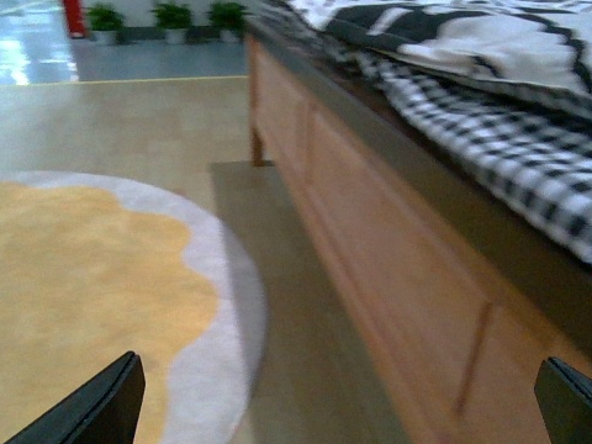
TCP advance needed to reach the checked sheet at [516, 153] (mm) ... 217
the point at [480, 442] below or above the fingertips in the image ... below
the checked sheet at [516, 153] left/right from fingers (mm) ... 127 to the right
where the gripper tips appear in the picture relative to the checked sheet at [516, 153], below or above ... below
